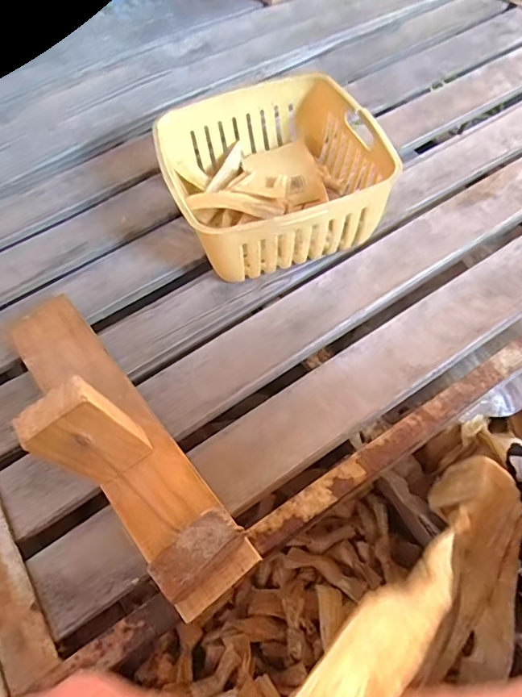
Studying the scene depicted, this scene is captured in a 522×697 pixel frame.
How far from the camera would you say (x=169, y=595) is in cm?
28.8

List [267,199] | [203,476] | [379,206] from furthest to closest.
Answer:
[267,199] > [379,206] > [203,476]

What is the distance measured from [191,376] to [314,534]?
201 millimetres

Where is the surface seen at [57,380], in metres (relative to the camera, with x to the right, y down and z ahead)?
(-0.162, 0.025, 0.379)

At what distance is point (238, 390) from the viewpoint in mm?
385

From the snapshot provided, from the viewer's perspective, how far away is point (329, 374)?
0.385 metres

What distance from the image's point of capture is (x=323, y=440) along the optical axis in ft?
1.178

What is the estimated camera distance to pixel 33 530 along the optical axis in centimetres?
34.6

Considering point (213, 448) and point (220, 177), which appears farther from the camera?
point (220, 177)

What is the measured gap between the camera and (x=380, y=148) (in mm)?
406

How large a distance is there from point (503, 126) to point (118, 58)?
493 mm

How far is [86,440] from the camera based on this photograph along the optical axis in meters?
0.281

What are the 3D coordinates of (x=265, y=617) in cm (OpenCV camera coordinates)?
(0.4, 23.7, 42.1)

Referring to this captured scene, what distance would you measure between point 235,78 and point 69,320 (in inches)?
15.18

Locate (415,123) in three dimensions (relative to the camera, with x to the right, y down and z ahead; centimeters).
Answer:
(17.5, -25.5, 54.0)

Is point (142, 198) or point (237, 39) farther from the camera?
point (237, 39)

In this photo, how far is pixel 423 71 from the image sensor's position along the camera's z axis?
1.924 ft

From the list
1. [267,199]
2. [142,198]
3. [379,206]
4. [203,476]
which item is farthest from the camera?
[142,198]

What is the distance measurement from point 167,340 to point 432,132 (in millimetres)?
382

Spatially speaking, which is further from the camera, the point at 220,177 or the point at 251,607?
the point at 220,177

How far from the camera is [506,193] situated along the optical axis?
0.466 m

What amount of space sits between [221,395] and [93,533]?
0.136 meters

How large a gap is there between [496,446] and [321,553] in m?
0.192
